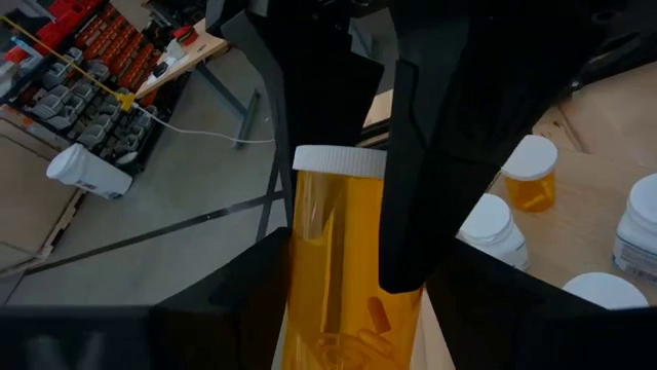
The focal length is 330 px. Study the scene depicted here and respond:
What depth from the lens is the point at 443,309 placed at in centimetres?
9.0

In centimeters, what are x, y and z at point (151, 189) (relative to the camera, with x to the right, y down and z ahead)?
(-180.5, 1.6, 332.6)

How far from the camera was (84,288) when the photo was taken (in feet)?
9.445

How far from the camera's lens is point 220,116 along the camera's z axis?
3.443m

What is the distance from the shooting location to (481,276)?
0.239 feet

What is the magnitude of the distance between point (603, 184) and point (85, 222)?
4.590m

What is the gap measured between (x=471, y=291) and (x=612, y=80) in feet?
2.022

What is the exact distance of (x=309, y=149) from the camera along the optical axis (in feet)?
0.289

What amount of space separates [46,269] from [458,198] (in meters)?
4.749

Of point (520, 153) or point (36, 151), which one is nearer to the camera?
point (520, 153)

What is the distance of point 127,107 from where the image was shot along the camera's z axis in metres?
2.023

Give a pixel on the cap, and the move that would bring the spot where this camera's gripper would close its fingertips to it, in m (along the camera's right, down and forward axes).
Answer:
(334,159), offset (-0.009, -0.026, -0.026)

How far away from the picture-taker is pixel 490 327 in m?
0.070

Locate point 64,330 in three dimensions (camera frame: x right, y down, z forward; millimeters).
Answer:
(-27, 14, 33)

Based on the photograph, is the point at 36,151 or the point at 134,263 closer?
the point at 134,263

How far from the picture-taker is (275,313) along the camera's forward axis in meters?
0.084

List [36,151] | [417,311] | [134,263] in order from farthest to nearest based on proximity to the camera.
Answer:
[36,151] > [134,263] > [417,311]

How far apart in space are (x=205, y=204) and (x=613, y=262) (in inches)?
104.80
